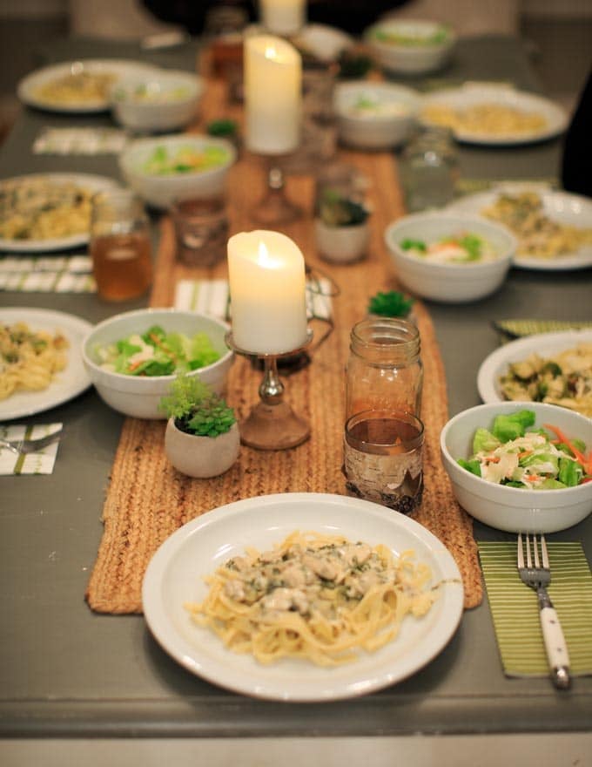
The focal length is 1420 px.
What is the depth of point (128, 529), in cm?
134.5
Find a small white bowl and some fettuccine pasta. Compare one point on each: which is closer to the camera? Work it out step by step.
Small white bowl: at (155, 385), depth ≈ 145.3 cm
Fettuccine pasta: at (314, 600), depth ≈ 118.8 cm
Depths: 118.8 < 145.3
Answer: fettuccine pasta
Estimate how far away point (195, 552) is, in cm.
127.7
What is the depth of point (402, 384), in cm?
143.6
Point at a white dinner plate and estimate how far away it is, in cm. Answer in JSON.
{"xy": [265, 532], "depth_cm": 131.0}
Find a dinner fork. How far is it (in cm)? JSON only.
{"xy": [546, 607], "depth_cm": 122.7}
